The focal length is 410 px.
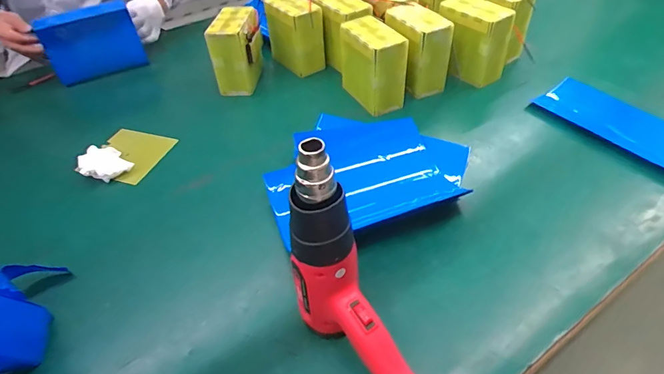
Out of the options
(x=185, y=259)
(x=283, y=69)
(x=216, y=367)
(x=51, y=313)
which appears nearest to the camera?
(x=216, y=367)

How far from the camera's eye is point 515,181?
2.277 ft

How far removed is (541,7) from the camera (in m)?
1.12

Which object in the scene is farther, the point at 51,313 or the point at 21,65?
the point at 21,65

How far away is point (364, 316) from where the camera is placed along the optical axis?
0.43 meters

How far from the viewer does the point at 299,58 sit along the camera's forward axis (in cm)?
93.2

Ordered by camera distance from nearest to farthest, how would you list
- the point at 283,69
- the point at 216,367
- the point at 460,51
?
1. the point at 216,367
2. the point at 460,51
3. the point at 283,69

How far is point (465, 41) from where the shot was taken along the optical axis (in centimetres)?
83.2

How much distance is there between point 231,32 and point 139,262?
471 millimetres

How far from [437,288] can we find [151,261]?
0.45 meters

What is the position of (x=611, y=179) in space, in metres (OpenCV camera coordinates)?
(0.454, -0.011, 0.672)

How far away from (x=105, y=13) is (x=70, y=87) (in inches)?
7.78

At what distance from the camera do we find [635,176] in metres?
0.67

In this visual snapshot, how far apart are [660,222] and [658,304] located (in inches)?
36.82

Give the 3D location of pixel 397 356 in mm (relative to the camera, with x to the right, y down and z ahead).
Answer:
(65, 169, 411)

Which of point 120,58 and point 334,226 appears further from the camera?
point 120,58

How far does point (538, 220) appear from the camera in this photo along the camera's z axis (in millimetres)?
622

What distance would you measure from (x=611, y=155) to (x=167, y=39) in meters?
1.09

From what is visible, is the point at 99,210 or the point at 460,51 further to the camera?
the point at 460,51

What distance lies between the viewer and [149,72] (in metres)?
1.02

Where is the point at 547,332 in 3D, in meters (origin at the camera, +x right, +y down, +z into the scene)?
(0.257, 0.173, 0.494)

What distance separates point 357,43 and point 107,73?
0.67 m

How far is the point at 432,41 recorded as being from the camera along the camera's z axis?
79.3 centimetres
